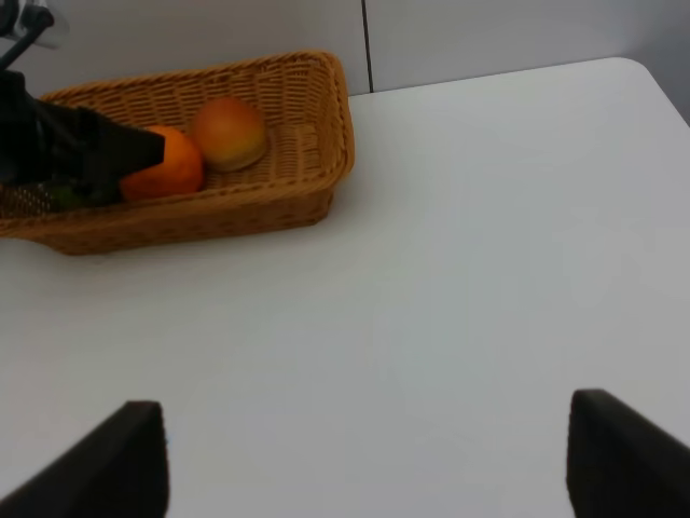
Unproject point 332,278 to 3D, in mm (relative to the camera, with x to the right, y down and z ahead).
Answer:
(-8, 12, 500)

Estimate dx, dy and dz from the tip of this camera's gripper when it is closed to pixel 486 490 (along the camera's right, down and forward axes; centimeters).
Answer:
(7.7, 9.8, 25.2)

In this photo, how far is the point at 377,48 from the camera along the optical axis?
0.63m

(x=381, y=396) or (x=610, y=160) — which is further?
(x=610, y=160)

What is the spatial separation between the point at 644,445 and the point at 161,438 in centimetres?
8.0

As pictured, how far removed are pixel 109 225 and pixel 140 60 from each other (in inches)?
8.61

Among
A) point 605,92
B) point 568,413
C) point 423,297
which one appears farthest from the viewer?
point 605,92

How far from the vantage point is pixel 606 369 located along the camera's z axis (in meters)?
0.41

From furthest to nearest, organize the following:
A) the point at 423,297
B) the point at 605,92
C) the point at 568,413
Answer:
the point at 605,92
the point at 423,297
the point at 568,413

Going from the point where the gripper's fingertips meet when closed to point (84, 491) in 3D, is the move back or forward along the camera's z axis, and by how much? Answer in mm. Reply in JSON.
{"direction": "back", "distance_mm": 31}

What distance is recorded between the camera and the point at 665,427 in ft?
1.26

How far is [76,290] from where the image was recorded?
526 mm

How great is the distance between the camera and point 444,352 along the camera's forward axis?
1.443 feet

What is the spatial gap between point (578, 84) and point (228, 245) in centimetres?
37.0

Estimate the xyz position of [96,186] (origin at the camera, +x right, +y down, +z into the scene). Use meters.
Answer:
(-0.165, -0.051, 0.438)

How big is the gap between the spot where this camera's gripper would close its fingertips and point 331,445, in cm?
29.6

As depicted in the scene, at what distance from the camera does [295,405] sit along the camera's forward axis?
0.43m

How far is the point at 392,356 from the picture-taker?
17.43 inches

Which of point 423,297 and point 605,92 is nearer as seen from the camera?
point 423,297

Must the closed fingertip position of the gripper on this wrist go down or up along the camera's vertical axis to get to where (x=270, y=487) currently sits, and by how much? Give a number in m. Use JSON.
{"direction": "down", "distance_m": 0.103}

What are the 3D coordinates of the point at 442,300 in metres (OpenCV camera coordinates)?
(0.072, 0.027, 0.471)

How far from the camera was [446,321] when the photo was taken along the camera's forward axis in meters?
0.46

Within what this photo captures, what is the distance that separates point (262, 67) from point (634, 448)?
22.39 inches

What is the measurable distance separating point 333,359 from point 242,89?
0.30 m

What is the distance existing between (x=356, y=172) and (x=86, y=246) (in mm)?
237

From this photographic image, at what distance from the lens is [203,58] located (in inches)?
24.93

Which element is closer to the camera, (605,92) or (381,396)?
(381,396)
